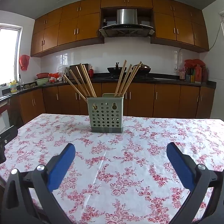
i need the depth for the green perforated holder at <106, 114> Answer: 1.3 ft.
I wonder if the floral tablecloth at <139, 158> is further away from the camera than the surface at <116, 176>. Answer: Yes.
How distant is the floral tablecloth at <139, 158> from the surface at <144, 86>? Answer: 4.4 ft.
